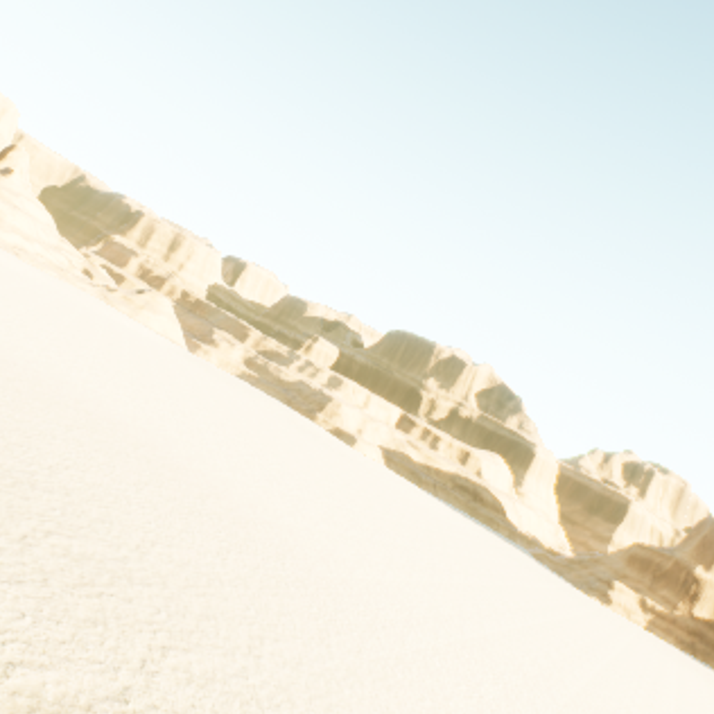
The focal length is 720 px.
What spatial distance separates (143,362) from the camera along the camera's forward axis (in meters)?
57.0

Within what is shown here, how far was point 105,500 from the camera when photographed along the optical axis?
19.2 meters

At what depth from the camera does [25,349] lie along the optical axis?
108 feet

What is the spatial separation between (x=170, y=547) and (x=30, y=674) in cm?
858

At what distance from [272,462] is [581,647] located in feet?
68.0

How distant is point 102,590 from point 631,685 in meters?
36.9

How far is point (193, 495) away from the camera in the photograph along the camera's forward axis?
25.3 meters

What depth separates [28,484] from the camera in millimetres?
16868

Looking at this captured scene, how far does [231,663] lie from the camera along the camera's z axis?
48.0 ft

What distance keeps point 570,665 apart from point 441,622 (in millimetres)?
11284

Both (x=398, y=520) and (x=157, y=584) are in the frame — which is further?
(x=398, y=520)

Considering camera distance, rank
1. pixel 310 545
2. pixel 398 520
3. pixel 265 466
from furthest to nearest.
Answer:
pixel 398 520 → pixel 265 466 → pixel 310 545

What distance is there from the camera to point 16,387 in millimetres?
25014

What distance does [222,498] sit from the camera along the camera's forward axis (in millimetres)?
27690

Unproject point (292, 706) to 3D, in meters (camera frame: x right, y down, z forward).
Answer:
(-1.35, 6.51, 14.55)

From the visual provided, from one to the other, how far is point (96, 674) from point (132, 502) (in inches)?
373

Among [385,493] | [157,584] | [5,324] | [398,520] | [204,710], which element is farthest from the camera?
[385,493]

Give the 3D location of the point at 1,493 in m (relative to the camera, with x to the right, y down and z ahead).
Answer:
(-7.80, 2.94, 15.40)

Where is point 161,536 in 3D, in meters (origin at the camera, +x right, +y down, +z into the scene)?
(-5.24, 4.63, 19.20)

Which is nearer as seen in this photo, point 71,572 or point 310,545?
point 71,572

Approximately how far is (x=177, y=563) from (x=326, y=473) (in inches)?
1525

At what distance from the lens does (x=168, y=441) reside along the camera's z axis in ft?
105

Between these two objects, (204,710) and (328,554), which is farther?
(328,554)
